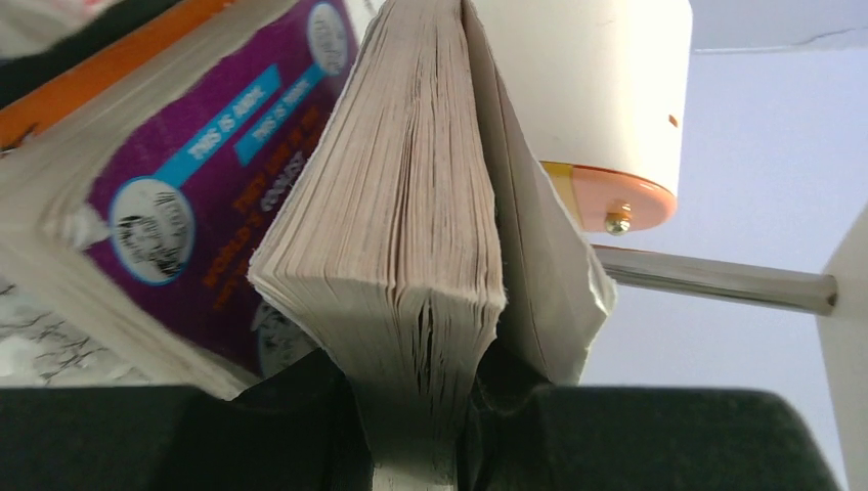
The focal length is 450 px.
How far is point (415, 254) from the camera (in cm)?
7.3
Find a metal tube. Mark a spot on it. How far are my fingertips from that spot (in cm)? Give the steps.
Where the fingertips would meet: at (416, 306), depth ~ 14.9 cm
Metal tube: at (803, 292), depth ~ 25.9 cm
Ahead = object depth - fingertip depth = 25.9 - 14.9 = 11.0 cm
Right of the fingertips ~ 22.3 cm
Down from the fingertips ~ 0.6 cm
Total distance = sqrt(ahead**2 + right**2 + down**2) = sqrt(11.0**2 + 22.3**2 + 0.6**2) = 24.9 cm
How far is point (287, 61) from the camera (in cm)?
13.1
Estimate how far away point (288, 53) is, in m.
0.131
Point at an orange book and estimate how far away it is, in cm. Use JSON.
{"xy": [28, 117], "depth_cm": 9.5}
